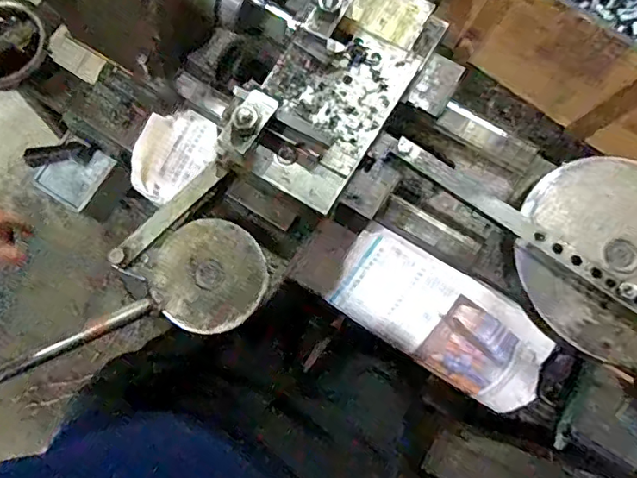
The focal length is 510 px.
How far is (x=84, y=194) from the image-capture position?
683 millimetres

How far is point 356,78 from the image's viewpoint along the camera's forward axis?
47.2cm

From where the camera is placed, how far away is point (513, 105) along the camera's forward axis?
2.311 ft

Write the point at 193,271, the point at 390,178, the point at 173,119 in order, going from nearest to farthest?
1. the point at 193,271
2. the point at 390,178
3. the point at 173,119

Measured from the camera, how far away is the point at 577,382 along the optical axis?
2.049 ft

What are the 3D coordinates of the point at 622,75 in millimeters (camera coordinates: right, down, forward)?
(313, -175, 592)

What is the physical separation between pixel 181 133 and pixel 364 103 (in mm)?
261

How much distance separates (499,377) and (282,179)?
34.4 cm

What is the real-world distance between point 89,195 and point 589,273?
60.0 cm

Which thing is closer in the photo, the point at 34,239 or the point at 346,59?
the point at 346,59

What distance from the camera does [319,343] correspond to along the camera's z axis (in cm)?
65.0

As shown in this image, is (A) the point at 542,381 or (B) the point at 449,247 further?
(A) the point at 542,381

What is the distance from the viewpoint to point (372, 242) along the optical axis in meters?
0.610

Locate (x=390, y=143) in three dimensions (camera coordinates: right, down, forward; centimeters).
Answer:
(6.7, -9.5, 51.6)

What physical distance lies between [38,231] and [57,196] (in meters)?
0.680

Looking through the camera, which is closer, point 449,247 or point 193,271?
point 193,271

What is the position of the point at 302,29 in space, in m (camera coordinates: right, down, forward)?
(-0.015, -0.188, 0.450)

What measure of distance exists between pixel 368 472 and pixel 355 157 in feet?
1.191

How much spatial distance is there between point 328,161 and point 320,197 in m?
0.033

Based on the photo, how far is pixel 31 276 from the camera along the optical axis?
1.239m

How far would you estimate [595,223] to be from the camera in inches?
20.82

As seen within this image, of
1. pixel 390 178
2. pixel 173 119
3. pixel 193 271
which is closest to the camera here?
pixel 193 271

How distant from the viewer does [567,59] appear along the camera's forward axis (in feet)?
2.014
